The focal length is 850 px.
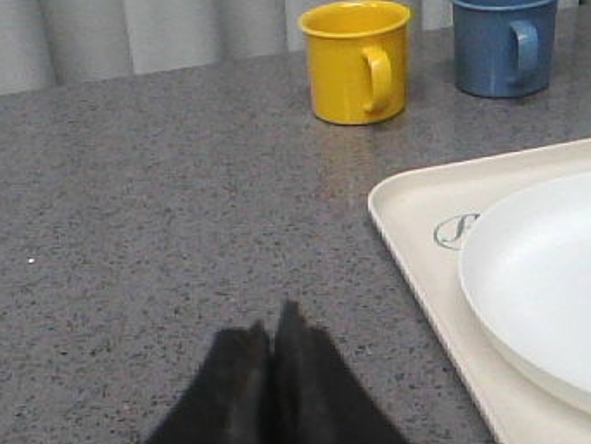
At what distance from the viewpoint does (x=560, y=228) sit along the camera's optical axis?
441 mm

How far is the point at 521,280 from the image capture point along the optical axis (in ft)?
1.345

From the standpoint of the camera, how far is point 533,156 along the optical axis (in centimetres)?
50.3

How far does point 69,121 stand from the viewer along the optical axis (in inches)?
25.73

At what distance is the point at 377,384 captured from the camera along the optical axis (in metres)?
0.360

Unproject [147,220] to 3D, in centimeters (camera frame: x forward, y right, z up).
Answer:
(50.1, -8.8, 0.1)

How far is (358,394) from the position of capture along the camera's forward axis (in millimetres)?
99

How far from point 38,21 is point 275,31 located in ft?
0.662

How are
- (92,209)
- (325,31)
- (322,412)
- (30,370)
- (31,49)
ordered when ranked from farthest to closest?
(31,49), (325,31), (92,209), (30,370), (322,412)

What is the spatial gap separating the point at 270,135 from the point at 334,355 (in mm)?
490

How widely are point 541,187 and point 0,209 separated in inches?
12.86

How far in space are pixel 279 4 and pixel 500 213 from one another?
372 millimetres

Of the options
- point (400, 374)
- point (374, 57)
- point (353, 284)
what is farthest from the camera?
point (374, 57)

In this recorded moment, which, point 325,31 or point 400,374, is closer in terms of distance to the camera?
point 400,374

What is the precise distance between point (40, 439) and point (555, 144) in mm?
358

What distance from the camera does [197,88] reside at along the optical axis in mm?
692

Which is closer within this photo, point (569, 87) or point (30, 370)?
point (30, 370)

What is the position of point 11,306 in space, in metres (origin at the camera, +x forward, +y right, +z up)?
(0.436, -0.146, -0.044)

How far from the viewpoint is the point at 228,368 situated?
0.107 metres

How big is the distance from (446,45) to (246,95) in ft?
0.603

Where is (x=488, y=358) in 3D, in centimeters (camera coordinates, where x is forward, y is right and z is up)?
(36.5, 8.2, -5.8)

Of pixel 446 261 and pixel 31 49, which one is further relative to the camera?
pixel 31 49

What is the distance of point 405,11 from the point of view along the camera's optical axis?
1.927ft
